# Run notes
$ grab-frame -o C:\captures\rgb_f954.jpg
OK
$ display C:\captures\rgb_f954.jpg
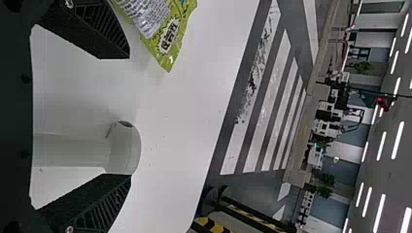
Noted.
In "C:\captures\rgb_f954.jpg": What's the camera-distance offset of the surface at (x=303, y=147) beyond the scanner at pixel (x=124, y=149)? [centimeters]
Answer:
649 centimetres
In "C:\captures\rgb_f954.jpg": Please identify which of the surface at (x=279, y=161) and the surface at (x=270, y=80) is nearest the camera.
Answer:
the surface at (x=270, y=80)
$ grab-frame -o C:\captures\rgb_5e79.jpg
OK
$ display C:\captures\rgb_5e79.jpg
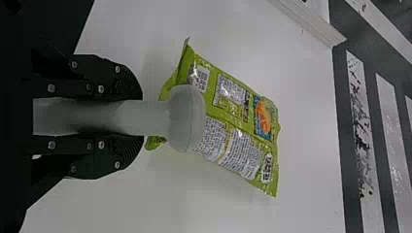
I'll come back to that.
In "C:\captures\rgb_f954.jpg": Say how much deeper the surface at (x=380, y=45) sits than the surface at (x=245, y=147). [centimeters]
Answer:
826 centimetres
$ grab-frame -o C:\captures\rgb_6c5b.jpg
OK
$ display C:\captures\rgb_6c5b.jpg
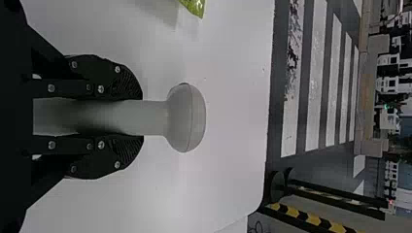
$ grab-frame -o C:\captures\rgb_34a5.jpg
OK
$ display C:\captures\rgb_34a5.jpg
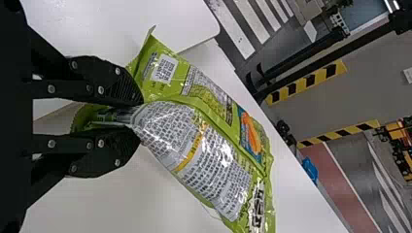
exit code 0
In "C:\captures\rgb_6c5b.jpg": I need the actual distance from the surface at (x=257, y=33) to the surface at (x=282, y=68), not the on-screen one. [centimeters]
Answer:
189 centimetres
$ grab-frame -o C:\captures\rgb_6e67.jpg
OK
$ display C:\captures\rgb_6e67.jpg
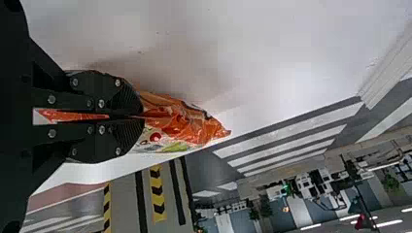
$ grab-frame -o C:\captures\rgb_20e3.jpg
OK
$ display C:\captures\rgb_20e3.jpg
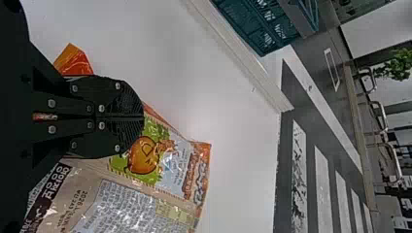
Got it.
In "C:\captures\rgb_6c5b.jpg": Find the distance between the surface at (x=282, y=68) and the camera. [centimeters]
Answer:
220 centimetres
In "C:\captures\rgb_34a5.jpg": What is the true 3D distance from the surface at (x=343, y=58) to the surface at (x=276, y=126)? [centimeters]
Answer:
87 centimetres
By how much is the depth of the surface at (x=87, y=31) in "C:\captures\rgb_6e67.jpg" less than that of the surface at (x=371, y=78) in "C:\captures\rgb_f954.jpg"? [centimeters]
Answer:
1105 centimetres
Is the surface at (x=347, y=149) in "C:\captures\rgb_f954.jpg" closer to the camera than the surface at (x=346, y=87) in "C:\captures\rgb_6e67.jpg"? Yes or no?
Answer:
no
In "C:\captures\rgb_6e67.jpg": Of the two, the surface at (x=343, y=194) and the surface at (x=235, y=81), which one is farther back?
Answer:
the surface at (x=343, y=194)
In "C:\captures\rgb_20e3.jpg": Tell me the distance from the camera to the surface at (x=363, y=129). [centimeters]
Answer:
602 centimetres
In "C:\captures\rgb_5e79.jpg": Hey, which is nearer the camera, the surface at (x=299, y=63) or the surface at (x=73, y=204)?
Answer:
the surface at (x=73, y=204)
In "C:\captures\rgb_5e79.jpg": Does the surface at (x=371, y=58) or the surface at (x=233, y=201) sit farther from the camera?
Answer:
the surface at (x=371, y=58)
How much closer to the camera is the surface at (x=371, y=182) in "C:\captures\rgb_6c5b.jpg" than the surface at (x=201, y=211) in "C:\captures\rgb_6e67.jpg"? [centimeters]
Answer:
168 centimetres
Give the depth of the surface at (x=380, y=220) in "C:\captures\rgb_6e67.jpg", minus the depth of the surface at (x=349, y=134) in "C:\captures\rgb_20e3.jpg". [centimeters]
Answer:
318 centimetres
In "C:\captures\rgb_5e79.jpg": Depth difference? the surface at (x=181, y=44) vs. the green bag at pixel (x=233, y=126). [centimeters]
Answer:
5 centimetres
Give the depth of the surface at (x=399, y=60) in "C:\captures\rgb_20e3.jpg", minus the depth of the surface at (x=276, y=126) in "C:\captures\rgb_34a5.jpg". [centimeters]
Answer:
414 centimetres
